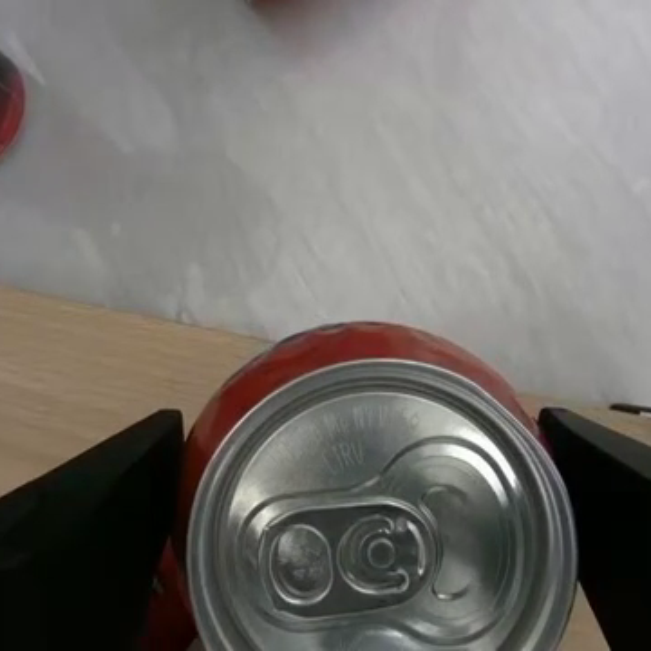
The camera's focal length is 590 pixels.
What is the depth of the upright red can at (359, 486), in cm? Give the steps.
True span ~ 5.4 cm
Edge pixels: (179, 486), (563, 486)
Span in pixels = 563 - 179 = 384 px
Depth = focal length * true span / span in pixels = 590 * 5.4 / 384 = 8.3 cm
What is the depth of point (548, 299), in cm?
23.5
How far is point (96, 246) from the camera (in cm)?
27.8
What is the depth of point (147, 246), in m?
0.273
